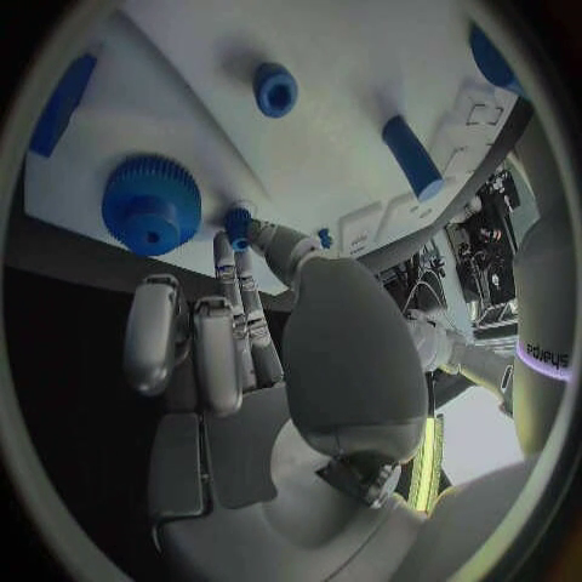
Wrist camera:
How far is the spot at x=357, y=241 from me, looking through this camera (centimetres)? Return JSON.
Answer:
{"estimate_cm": 21.9}
Of the spot at x=340, y=127 and the spot at x=351, y=206, which has the smaller depth? Return JSON.
Answer:
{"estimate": "spot at x=340, y=127"}
small blue peg visible? Return JSON.
Answer:
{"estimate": true}
